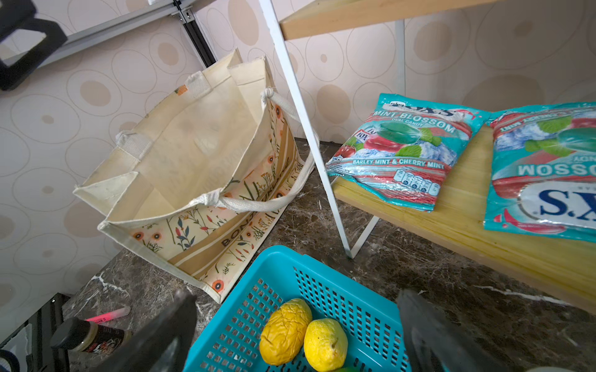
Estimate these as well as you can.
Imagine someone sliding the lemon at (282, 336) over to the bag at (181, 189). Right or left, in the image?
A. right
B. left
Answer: B. left
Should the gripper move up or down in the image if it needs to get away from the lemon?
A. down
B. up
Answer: B. up
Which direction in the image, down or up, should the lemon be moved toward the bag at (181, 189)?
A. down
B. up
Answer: B. up
